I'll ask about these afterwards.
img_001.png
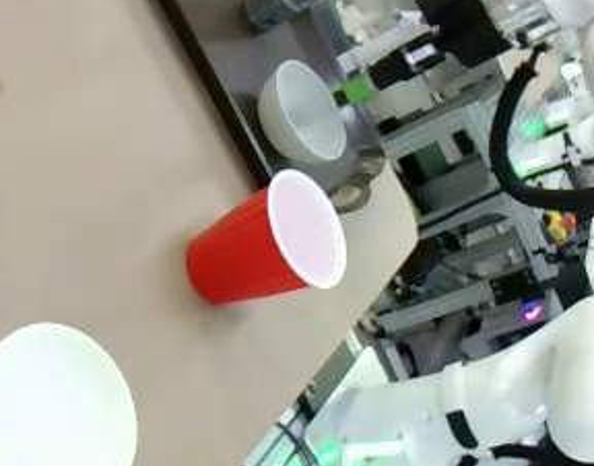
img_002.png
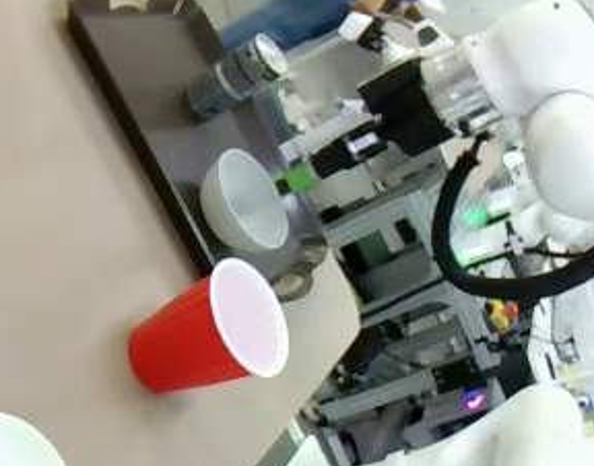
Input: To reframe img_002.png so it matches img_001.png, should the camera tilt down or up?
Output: Down
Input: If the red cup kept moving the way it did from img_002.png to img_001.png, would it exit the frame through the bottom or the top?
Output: The top
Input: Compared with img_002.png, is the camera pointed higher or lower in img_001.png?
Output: Lower
